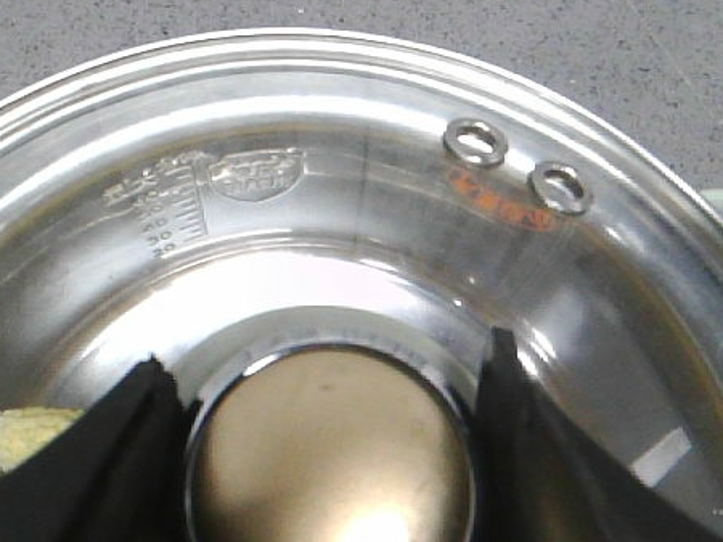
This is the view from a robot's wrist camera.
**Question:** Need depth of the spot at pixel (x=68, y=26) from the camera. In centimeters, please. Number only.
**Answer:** 36.8

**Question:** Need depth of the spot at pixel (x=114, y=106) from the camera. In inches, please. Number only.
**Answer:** 7.8

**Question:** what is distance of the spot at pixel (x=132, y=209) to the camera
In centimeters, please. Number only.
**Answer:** 21.2

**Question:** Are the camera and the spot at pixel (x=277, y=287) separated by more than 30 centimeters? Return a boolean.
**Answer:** false

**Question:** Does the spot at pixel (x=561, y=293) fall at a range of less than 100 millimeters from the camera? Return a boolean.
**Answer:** false

